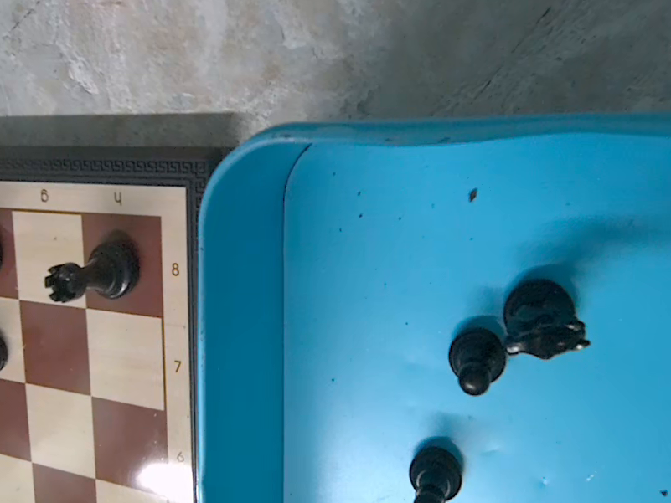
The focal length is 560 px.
Of the pair the knight at (543,322) and the surface at (141,195), the one farther out is the surface at (141,195).
The camera's distance to the surface at (197,164) comes out to 17.2 cm.
The actual distance between the surface at (322,479) and the knight at (543,322) is close to 9.0 cm.
The camera is separated from the surface at (652,290) by 15.5 cm.
The surface at (352,448) and the surface at (652,290) are 9.6 cm apart.
